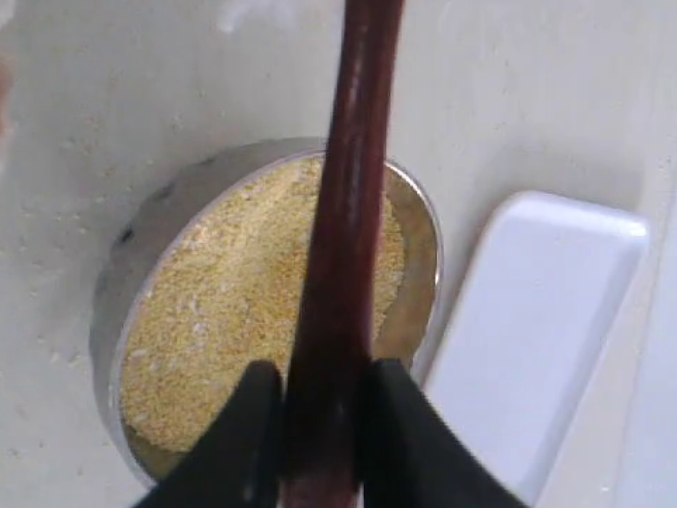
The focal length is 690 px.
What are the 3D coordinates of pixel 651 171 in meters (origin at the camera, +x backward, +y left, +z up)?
(-0.500, -0.223, 0.059)

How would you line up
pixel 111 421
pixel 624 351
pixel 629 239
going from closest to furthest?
pixel 111 421 < pixel 629 239 < pixel 624 351

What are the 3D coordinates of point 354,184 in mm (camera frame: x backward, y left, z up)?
(-111, -3, 11)

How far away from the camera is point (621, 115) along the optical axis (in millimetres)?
447

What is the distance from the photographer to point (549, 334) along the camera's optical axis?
49.2 cm

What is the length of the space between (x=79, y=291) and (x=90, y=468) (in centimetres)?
8.1

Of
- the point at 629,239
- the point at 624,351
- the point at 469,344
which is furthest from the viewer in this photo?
the point at 624,351

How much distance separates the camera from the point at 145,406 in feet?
0.765

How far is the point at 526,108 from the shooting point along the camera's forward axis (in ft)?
1.248

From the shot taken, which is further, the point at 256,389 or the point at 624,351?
the point at 624,351

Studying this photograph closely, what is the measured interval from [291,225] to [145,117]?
65 mm

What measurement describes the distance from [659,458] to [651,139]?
311 mm

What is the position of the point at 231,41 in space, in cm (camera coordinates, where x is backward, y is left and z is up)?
(-25.0, 3.9, 7.8)

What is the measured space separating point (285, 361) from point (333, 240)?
0.567 feet

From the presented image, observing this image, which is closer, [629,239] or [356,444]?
[356,444]

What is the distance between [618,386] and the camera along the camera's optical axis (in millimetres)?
615

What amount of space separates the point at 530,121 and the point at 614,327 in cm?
21.8

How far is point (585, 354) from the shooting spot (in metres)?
0.535

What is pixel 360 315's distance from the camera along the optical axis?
11.2 centimetres

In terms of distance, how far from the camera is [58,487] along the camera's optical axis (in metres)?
0.279

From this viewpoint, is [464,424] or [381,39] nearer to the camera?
[381,39]

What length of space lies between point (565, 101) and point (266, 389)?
0.347 metres

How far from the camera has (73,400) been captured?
0.876 feet
